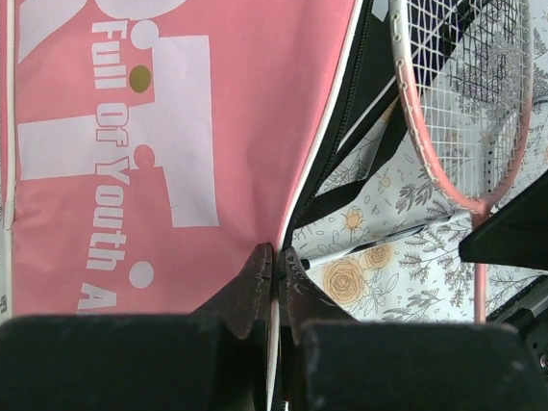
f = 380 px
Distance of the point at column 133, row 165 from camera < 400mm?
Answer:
yes
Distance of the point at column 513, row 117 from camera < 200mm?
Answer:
no
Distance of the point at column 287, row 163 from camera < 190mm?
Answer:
yes
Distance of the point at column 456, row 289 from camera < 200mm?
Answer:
no
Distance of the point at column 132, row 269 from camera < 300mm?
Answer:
yes
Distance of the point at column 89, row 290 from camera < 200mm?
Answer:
yes
